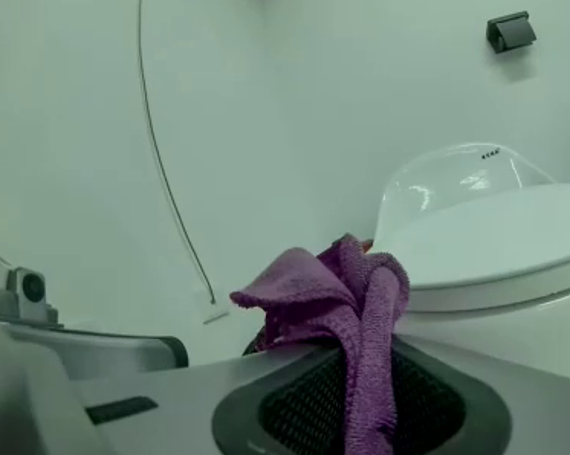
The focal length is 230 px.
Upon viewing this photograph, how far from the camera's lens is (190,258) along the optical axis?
67.9cm

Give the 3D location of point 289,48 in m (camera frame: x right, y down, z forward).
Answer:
(-0.043, -1.041, 1.178)

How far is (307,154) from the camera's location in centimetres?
115.3

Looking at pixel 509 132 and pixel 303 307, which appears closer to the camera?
pixel 303 307

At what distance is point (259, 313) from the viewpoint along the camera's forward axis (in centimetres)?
77.0

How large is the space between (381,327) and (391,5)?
1374mm

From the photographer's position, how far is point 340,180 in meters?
1.049

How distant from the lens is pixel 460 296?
0.103 metres

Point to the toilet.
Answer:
[546, 271]

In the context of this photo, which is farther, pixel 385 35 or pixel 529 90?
pixel 385 35

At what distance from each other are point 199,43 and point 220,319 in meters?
1.084

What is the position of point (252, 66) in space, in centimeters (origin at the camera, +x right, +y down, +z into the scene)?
(-21.9, -83.7, 111.8)

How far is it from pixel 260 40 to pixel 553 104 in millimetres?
1565

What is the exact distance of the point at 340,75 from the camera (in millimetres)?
987

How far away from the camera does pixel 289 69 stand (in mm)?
1186

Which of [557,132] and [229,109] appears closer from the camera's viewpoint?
[557,132]

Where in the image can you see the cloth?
(350, 332)

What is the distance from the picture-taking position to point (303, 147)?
116.9 centimetres
